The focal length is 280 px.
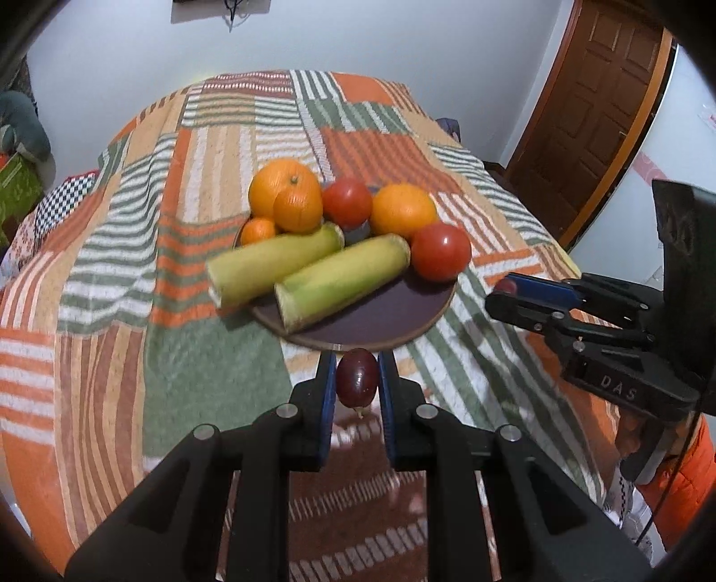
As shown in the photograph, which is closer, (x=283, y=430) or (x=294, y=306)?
(x=283, y=430)

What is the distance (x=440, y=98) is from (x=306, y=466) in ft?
5.828

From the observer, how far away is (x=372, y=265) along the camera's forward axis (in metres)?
0.196

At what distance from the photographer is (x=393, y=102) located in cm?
50.1

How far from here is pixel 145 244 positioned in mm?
216

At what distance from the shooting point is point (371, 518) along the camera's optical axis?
113mm

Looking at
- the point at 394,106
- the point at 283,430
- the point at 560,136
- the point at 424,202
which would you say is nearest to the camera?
the point at 283,430

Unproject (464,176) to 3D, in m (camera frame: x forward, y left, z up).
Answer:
(0.384, -0.165, 0.177)

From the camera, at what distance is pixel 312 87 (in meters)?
0.446

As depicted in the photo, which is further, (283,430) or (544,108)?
(544,108)

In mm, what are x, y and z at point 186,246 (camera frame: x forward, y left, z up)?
(220, 163, 41)

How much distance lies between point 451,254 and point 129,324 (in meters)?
0.255

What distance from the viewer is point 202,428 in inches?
2.49

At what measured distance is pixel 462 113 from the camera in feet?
4.714

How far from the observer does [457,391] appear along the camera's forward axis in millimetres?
173

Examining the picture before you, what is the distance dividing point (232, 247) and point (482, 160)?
221.0 cm

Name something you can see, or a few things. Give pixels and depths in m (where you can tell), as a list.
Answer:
- plain pale wall [402, 40]
- brown panelled door [600, 103]
- dark grape [356, 378]: 0.114 m
- bed [134, 268]: 0.195 m
- plate [381, 313]: 0.205 m

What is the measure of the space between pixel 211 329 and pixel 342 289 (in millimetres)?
101
